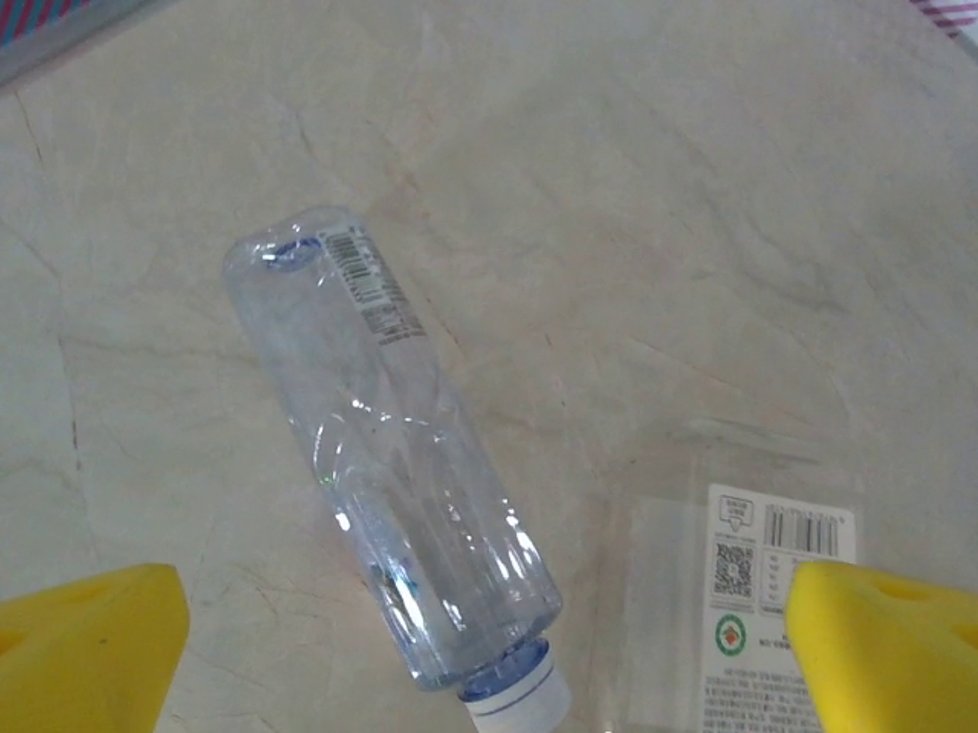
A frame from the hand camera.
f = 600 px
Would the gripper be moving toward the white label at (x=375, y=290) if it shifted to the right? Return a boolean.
False
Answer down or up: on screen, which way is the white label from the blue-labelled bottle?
Up.
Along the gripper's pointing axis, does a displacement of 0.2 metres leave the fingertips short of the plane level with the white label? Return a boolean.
False
